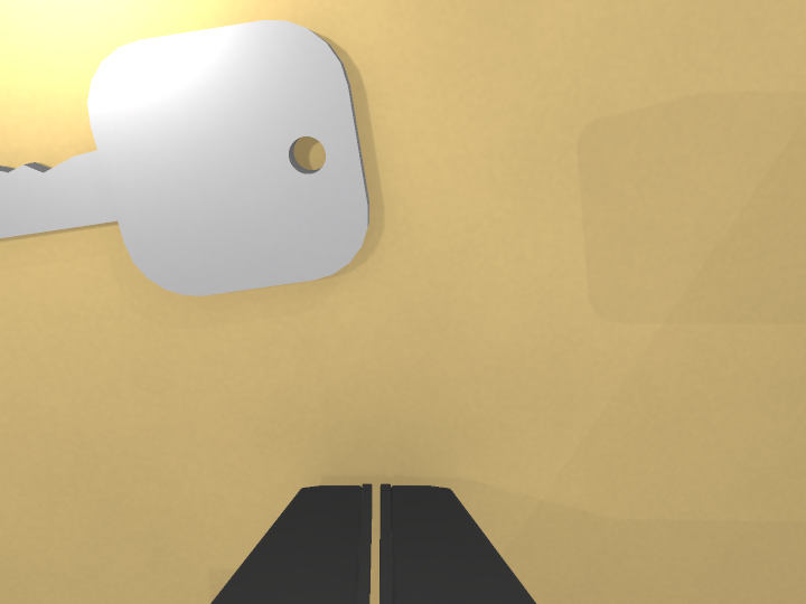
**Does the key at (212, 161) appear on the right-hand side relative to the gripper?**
no

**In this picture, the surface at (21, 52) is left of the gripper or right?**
left

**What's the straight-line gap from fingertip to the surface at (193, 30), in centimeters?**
6 cm

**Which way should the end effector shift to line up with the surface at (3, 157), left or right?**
left

